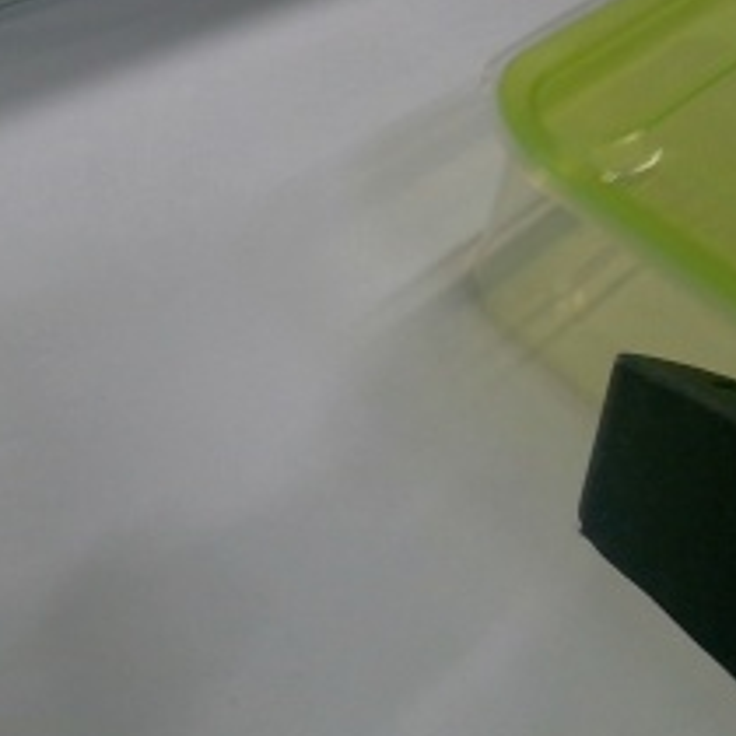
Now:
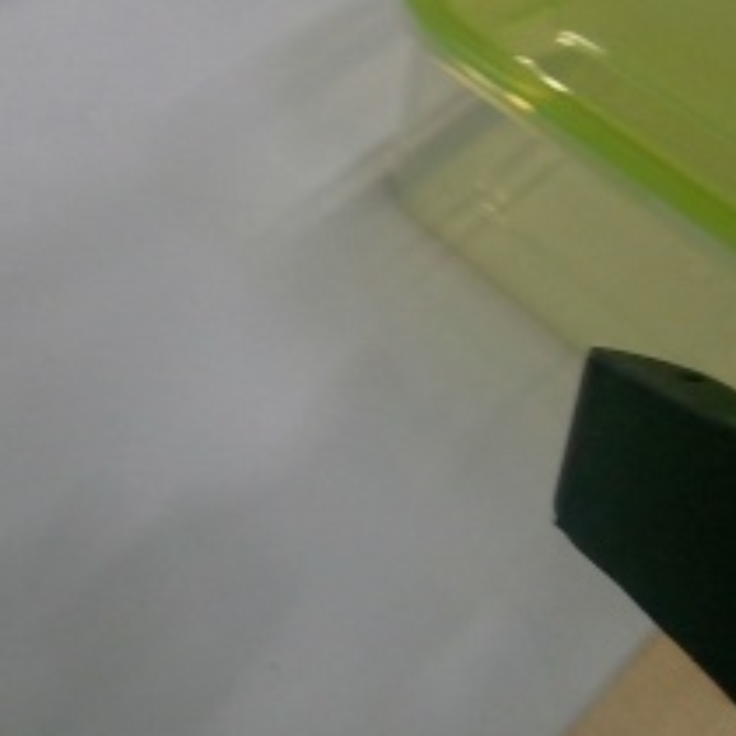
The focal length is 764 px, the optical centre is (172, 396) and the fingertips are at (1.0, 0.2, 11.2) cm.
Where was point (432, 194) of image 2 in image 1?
[513, 297]
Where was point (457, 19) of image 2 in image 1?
[546, 131]
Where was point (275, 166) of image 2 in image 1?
[357, 264]
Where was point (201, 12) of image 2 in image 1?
[287, 110]
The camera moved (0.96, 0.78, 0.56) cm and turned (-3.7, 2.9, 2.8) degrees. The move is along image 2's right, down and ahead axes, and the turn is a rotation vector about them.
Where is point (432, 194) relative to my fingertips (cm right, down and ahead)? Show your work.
Same point in image 1: (513, 297)
Lens distortion: small
Without the rotation = (513, 297) rotated by (3.7, -2.9, -2.8) degrees = (465, 233)
Parallax in y = 233 − 194 = 39 px
Pixels from centre = 233 − 396 = -163 px
Depth = (focal length × move down − pixels from centre × move ahead) ÷ parallax = (764 × 0.78 − (-163) × 0.56) ÷ 39 = (595.92 − (-91.28)) ÷ 39 = 687.2 ÷ 39 = 17.6 cm
Right of the camera = (x − centre x) × depth ÷ focal length = (432 − 172) × 17.6 ÷ 764 = 6.0 cm
Down from the camera = (y − centre y) × depth ÷ focal length = (194 − 396) × 17.6 ÷ 764 = -4.7 cm
Offset = (right, down, depth) − fingertips = (6.0, -4.7, 17.6) − (1.0, 0.2, 11.2) = (5.0, -4.9, 6.4) cm
Between the fingers? no
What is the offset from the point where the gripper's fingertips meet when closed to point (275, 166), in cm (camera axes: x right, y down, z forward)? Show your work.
Same point in image 1: (357, 264)
Lens distortion: small
Without the rotation = (357, 264) rotated by (3.7, -2.9, -2.8) degrees = (311, 206)
Parallax in y = 206 − 166 = 40 px
Pixels from centre = 206 − 396 = -190 px
Depth = (focal length × move down − pixels from centre × move ahead) ÷ parallax = (764 × 0.78 − (-190) × 0.56) ÷ 40 = (595.92 − (-106.4)) ÷ 40 = 702.32 ÷ 40 = 17.6 cm
Right of the camera = (x − centre x) × depth ÷ focal length = (275 − 172) × 17.6 ÷ 764 = 2.4 cm
Down from the camera = (y − centre y) × depth ÷ focal length = (166 − 396) × 17.6 ÷ 764 = -5.3 cm
Offset = (right, down, depth) − fingertips = (2.4, -5.3, 17.6) − (1.0, 0.2, 11.2) = (1.4, -5.5, 6.4) cm
Between the fingers? no
